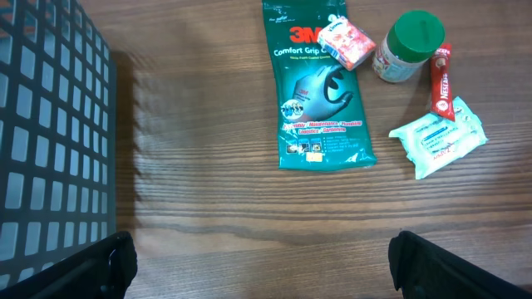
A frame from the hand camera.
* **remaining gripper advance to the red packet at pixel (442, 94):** 306 millimetres
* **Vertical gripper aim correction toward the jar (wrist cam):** Up
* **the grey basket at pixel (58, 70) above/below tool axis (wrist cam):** 27 millimetres up
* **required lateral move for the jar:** Right
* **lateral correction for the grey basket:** Left
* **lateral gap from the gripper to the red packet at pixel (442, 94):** 249 millimetres to the right
